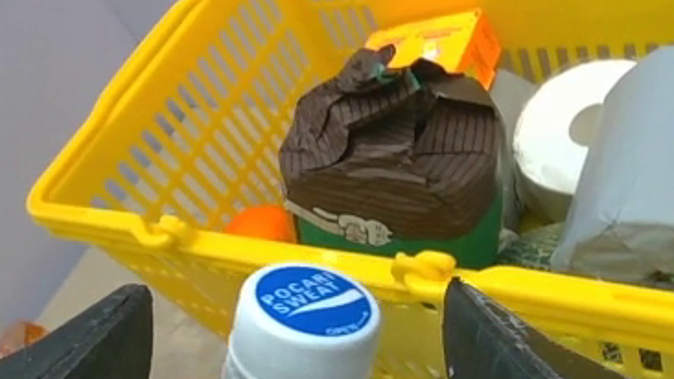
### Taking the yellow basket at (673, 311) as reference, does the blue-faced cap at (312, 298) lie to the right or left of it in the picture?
Left.

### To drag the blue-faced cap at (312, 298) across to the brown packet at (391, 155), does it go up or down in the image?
Up.

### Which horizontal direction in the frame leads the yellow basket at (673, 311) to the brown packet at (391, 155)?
Left.

